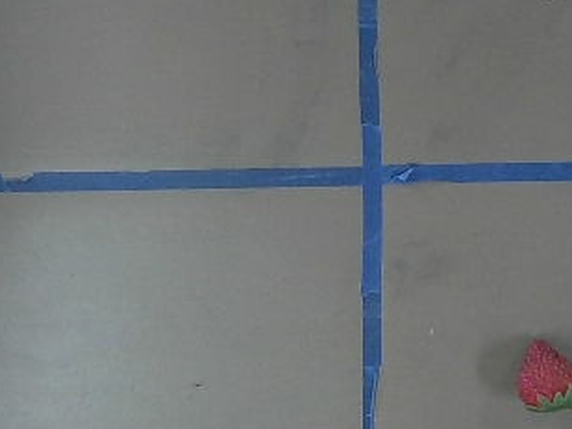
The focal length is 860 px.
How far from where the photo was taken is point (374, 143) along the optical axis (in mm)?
439

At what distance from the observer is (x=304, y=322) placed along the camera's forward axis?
449 millimetres

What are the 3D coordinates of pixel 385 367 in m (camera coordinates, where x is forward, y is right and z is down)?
(0.451, 0.053, 0.081)

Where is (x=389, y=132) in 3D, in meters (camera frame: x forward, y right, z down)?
(0.438, 0.053, -0.042)

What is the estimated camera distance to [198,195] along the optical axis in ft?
1.456

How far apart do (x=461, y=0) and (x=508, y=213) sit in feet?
0.365

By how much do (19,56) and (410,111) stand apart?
0.198 meters

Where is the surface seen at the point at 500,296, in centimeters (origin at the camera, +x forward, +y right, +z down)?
(44.6, 11.3, 4.3)

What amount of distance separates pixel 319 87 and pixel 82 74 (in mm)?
119

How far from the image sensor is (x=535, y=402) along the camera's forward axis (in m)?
0.426

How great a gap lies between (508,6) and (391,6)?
59mm

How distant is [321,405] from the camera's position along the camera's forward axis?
45.3 cm

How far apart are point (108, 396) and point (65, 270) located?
0.070 m

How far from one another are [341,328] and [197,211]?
0.096 metres

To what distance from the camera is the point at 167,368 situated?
45.3 centimetres

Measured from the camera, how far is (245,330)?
45.0cm

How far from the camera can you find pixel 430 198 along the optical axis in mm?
441

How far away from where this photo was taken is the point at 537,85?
43.4cm
